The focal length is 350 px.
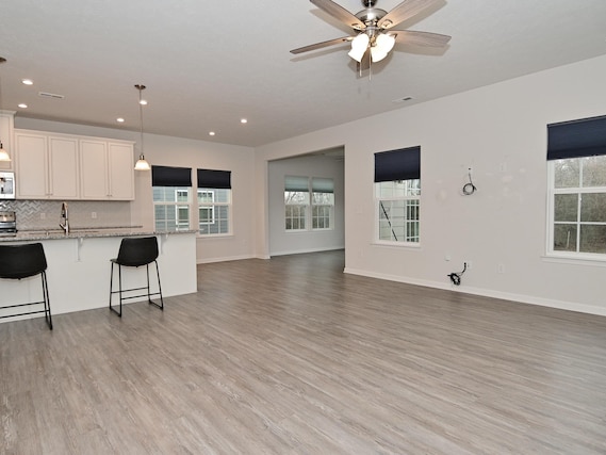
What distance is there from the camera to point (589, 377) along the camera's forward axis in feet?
8.58

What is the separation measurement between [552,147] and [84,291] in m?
6.07

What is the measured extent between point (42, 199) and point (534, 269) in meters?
7.59

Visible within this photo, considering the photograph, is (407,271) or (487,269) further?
(407,271)

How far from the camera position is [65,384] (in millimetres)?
2444

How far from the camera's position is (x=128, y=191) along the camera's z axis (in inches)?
264

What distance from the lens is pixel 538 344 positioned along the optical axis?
323 cm

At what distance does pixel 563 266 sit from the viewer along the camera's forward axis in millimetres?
4391

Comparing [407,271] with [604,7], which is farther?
[407,271]

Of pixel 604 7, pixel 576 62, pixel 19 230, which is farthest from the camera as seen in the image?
pixel 19 230

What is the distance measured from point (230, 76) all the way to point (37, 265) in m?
3.03

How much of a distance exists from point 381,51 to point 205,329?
306 cm

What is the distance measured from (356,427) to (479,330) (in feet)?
7.13

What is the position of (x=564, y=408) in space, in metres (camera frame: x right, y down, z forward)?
(1.60, 1.11, 2.21)

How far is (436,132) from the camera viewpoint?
5513mm

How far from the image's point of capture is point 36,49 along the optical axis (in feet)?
11.3

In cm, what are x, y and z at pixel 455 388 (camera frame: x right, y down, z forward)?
(104, 110, 245)

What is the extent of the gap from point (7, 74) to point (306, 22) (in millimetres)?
3630

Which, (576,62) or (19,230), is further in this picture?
(19,230)

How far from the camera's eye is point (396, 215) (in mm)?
6335

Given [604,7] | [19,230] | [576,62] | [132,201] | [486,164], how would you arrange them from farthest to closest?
[132,201]
[19,230]
[486,164]
[576,62]
[604,7]

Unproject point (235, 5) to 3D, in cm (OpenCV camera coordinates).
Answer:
(-55, -180, 284)

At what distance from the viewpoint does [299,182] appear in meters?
10.0
